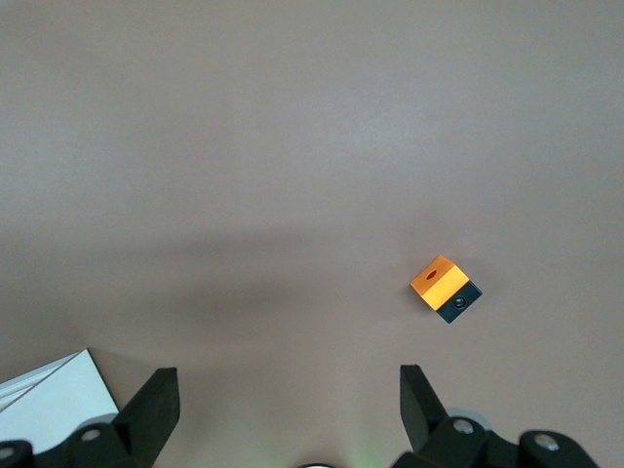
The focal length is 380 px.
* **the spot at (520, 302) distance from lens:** 650 mm
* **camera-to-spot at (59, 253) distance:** 645 mm
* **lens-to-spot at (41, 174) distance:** 623 mm
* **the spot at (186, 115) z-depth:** 605 mm
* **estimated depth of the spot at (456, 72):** 588 mm
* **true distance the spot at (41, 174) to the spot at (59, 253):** 136 mm
